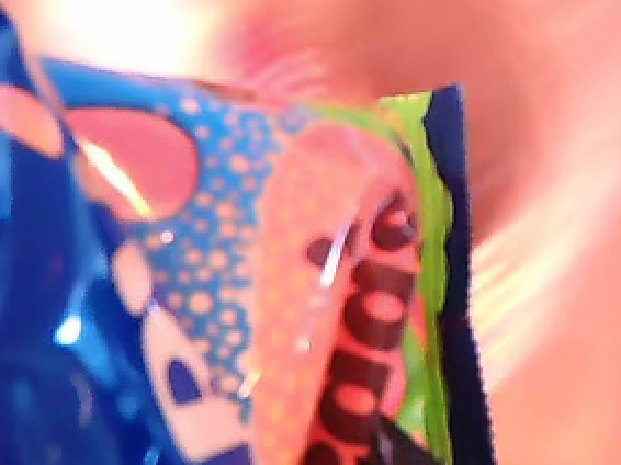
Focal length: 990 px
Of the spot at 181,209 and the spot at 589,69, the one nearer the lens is the spot at 181,209.
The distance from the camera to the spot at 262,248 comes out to 4.1 inches.
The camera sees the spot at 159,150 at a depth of 4.1 inches.
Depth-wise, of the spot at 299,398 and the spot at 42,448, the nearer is the spot at 42,448.
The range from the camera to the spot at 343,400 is 4.2 inches.
